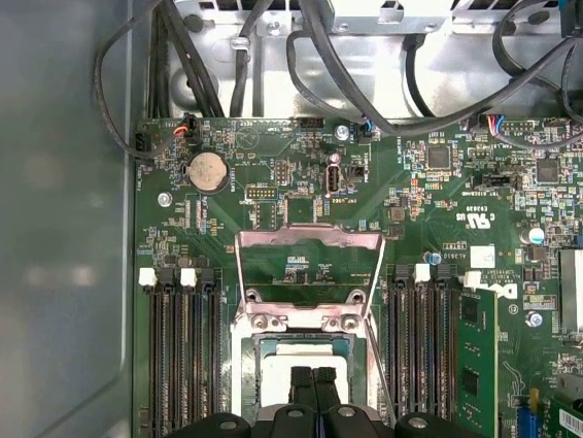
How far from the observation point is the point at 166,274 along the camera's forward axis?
0.199 metres

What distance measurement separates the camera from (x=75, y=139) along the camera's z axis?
0.164 meters

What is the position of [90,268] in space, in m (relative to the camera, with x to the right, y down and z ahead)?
(-0.088, 0.022, 0.176)

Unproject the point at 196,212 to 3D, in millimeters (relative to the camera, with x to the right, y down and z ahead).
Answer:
(-51, -3, 217)

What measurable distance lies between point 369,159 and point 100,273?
145 millimetres

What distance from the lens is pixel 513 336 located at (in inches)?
8.34

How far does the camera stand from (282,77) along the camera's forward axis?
0.236 metres

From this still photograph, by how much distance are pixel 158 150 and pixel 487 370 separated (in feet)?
0.615

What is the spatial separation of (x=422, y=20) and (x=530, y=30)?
0.142 m

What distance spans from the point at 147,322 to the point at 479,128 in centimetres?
20.3

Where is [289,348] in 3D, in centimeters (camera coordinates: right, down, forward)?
(-0.1, 6.6, 20.6)

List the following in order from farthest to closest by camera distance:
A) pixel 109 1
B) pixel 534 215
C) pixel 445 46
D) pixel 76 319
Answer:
pixel 445 46 > pixel 534 215 > pixel 109 1 > pixel 76 319

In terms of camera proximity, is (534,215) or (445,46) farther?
(445,46)

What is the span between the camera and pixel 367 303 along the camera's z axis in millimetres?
206

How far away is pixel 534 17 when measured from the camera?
9.20 inches

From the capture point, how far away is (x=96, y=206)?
0.182m

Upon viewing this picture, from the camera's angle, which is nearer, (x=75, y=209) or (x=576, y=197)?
(x=75, y=209)

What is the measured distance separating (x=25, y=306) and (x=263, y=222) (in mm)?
115

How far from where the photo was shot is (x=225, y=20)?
0.784 ft

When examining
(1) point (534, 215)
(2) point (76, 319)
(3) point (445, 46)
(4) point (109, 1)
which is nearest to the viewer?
(2) point (76, 319)

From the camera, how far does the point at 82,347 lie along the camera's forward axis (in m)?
0.168

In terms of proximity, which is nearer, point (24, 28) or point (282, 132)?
point (24, 28)

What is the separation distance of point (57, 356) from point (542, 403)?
21.7 cm
